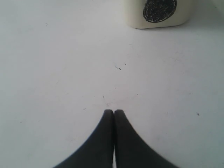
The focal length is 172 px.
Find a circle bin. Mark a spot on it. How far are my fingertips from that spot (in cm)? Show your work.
Where the fingertips would meet: pixel (113, 122), depth ≈ 12.0 cm
Circle bin: pixel (159, 12), depth ≈ 36.7 cm
Ahead = object depth - fingertip depth = 36.7 - 12.0 = 24.7 cm
Right of the fingertips ≈ 10.0 cm
Down from the fingertips ≈ -16.7 cm
Straight-line distance = sqrt(ahead^2 + right^2 + down^2) = sqrt(24.7^2 + 10.0^2 + (-16.7)^2) = 31.4 cm
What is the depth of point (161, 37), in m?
0.39
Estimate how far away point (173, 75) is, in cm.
30.3
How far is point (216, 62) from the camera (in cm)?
31.8
